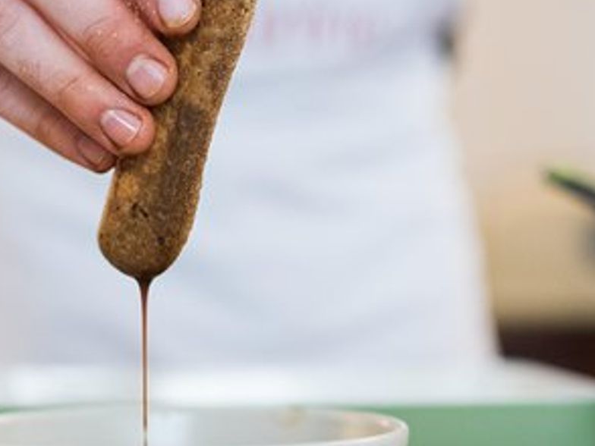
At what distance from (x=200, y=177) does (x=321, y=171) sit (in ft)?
1.89

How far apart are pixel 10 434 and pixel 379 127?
2.04 ft

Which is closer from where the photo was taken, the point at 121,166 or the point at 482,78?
the point at 121,166

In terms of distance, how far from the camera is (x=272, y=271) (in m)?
0.99

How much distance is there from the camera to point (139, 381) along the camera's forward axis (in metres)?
0.71

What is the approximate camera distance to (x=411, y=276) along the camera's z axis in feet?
3.41

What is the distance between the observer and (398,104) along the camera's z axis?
1048 mm

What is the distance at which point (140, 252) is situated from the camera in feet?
1.46

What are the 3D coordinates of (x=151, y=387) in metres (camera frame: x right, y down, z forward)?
(-0.09, 0.10, 0.71)

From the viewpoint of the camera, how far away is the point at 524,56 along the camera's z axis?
3.05m

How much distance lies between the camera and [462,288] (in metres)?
1.09

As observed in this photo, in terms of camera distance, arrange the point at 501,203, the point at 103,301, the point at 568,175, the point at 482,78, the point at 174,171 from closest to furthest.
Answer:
the point at 174,171 < the point at 568,175 < the point at 103,301 < the point at 501,203 < the point at 482,78

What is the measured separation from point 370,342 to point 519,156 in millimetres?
2050

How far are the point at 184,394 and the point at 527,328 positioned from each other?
1.58 m

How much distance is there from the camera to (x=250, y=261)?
978 mm

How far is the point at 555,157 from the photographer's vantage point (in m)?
2.97

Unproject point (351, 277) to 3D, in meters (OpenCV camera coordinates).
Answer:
(0.04, 0.05, 1.01)

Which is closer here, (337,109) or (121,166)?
(121,166)

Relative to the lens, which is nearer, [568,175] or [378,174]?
[568,175]

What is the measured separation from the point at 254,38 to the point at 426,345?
31 centimetres

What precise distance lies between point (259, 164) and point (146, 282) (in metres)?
0.51

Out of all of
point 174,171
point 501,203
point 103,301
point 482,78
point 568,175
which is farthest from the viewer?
point 482,78

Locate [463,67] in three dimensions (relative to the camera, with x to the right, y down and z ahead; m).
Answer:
(0.41, -0.39, 3.07)
